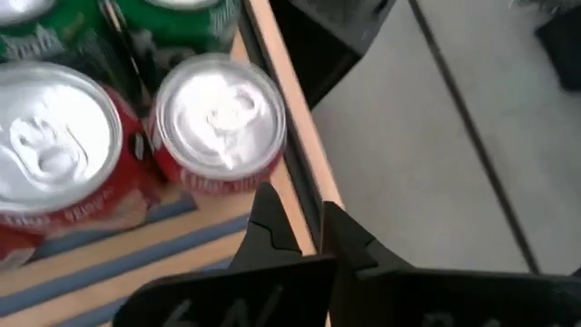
**How much jaw opening does the canned beverage at (216, 128) require?**
5.2 cm

**Can you tell how far the canned beverage at (216, 128) is from the camera?**
11.8 cm

